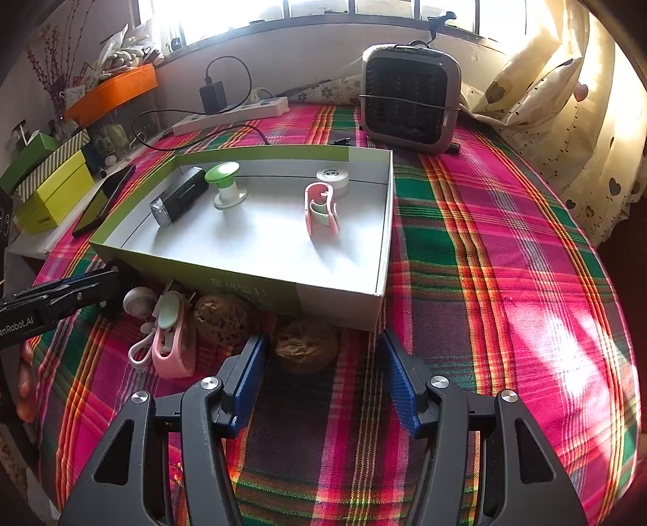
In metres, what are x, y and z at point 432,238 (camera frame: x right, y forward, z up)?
(0.081, 0.169, 0.024)

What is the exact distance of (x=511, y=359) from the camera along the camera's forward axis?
0.107 m

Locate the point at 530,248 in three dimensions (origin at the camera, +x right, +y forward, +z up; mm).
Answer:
(180, 158, 20)

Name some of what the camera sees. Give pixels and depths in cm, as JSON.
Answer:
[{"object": "small grey fan", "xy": [409, 97], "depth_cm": 21.3}, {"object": "small white round case", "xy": [333, 178], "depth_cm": 18.8}]

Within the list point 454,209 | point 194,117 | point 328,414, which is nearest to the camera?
point 328,414

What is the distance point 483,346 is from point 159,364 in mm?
176

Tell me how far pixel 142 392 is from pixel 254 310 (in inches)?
2.92

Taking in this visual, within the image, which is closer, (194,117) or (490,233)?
(490,233)

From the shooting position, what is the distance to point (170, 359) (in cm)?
10.3

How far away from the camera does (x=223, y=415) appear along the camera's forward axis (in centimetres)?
6.6

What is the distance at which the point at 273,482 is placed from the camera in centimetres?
8.1

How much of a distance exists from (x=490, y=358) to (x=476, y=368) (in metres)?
0.011

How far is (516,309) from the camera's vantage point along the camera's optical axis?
12.6 cm

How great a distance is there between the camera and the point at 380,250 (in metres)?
0.162

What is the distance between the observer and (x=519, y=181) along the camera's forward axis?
228 millimetres

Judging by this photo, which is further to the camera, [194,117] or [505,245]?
[194,117]

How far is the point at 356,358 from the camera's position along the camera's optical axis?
12.1 cm

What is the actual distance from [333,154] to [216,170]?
4.09 inches
